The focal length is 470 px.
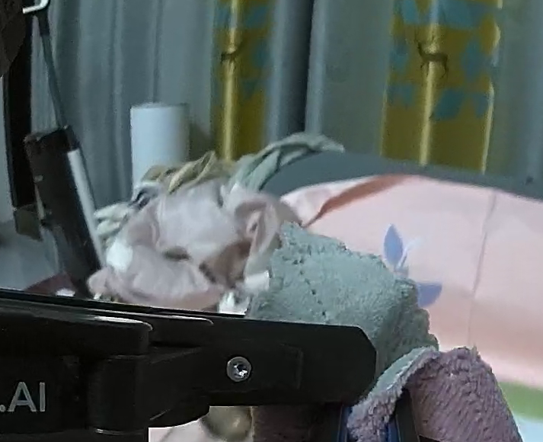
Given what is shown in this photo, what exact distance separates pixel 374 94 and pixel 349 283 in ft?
3.159

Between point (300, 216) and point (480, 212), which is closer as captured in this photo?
point (480, 212)

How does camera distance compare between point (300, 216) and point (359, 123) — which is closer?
point (300, 216)

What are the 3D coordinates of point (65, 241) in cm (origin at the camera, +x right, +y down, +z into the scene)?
(-61.2, 4.2, 129.9)

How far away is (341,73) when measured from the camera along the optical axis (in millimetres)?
1010

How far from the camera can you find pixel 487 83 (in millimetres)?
907

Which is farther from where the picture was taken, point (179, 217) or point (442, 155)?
point (442, 155)

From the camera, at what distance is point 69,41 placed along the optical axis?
153.6cm

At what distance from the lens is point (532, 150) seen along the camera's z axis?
85.3cm

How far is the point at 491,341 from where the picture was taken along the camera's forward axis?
0.516 meters

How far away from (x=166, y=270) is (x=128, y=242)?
65mm

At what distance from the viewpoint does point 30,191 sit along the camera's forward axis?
2311 mm

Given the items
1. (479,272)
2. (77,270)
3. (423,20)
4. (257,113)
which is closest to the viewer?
(479,272)

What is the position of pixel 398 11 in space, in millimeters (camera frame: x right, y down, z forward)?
(260, -475, 949)

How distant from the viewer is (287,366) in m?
0.089

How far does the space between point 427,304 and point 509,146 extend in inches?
20.75

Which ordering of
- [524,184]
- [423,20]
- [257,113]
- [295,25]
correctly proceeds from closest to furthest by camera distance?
[524,184]
[423,20]
[295,25]
[257,113]

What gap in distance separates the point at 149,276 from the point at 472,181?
45.6 cm

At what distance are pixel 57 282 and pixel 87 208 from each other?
0.454 metres

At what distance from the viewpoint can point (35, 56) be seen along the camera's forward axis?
1610 mm

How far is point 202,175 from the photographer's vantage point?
76.8cm

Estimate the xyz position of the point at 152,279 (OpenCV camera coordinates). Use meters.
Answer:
(-0.153, 0.070, 0.584)

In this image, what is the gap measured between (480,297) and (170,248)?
0.399m
